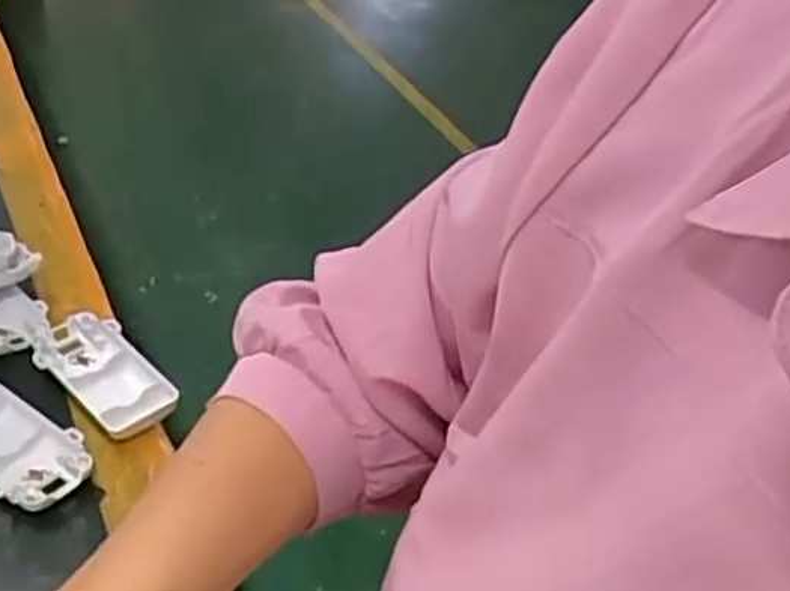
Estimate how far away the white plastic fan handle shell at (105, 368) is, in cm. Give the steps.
Edge pixels: (57, 325), (160, 422)
Physical size ≈ 8.0 cm
Apparent size = √((160 − 57)² + (422 − 325)²) = 141 px
Focal length ≈ 900 px
Distance from the camera = focal length × physical size / apparent size = 900 × 8.0 / 141 = 51.1 cm
